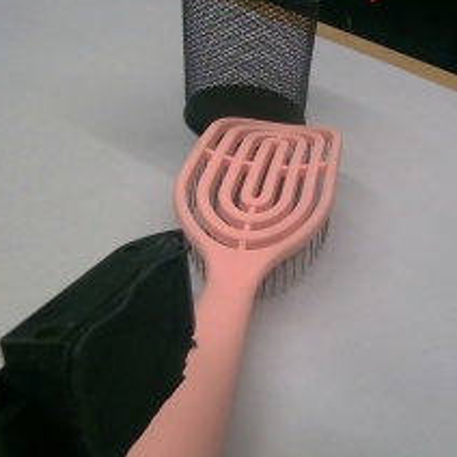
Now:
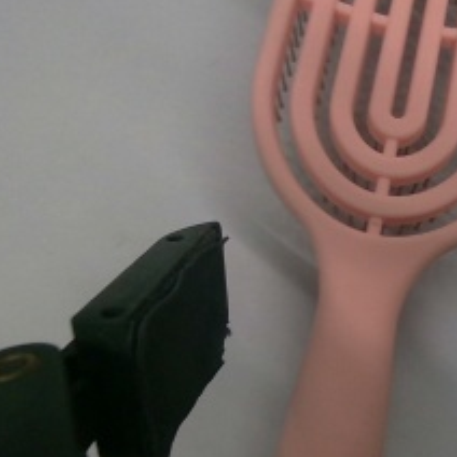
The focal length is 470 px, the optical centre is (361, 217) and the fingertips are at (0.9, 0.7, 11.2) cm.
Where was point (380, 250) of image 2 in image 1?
[244, 257]
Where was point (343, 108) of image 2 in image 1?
[226, 195]
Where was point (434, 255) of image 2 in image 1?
[275, 258]
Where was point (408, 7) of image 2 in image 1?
[263, 159]
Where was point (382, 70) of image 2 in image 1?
[247, 178]
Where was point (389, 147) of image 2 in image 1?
[250, 210]
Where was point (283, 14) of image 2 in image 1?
[192, 154]
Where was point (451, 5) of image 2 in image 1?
[285, 157]
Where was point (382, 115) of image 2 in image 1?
[247, 197]
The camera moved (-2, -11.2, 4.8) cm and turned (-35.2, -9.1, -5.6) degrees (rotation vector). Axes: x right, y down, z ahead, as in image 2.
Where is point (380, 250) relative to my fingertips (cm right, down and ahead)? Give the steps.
Match in image 1: (244, 257)
Lens distortion: small
Without the rotation = (244, 257) rotated by (35.2, 9.1, 5.6) degrees = (323, -65)
Parallax in y = -65 - 250 = -315 px
Pixels from centre = -65 - 217 = -282 px
Depth = (focal length × move down - pixels from centre × move ahead) / parallax = (470 × (-11.2) - (-282) × 4.8) / (-315) = (-5264 - (-1353.6)) / (-315) = -3910.4 / (-315) = 12.4 cm
Right of the camera = (x - centre x) × depth / focal length = (380 - 361) × 12.4 / 470 = 0.5 cm
Down from the camera = (y - centre y) × depth / focal length = (250 - 217) × 12.4 / 470 = 0.9 cm
Offset = (right, down, depth) - fingertips = (0.5, 0.9, 12.4) - (0.9, 0.7, 11.2) = (-0.4, 0.2, 1.2) cm
Between the fingers? maybe
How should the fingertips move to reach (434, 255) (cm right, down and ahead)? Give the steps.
Match in image 1: (275, 258)
Lens distortion: small
Without the rotation = (275, 258) rotated by (35.2, 9.1, 5.6) degrees = (357, -61)
Parallax in y = -61 - 255 = -316 px
Pixels from centre = -61 - 217 = -278 px
Depth = (focal length × move down - pixels from centre × move ahead) / parallax = (470 × (-11.2) - (-278) × 4.8) / (-316) = (-5264 - (-1334.4)) / (-316) = -3929.6 / (-316) = 12.4 cm
Right of the camera = (x - centre x) × depth / focal length = (434 - 361) × 12.4 / 470 = 1.9 cm
Down from the camera = (y - centre y) × depth / focal length = (255 - 217) × 12.4 / 470 = 1.0 cm
Offset = (right, down, depth) - fingertips = (1.9, 1.0, 12.4) - (0.9, 0.7, 11.2) = (1.0, 0.3, 1.2) cm
Between the fingers? maybe
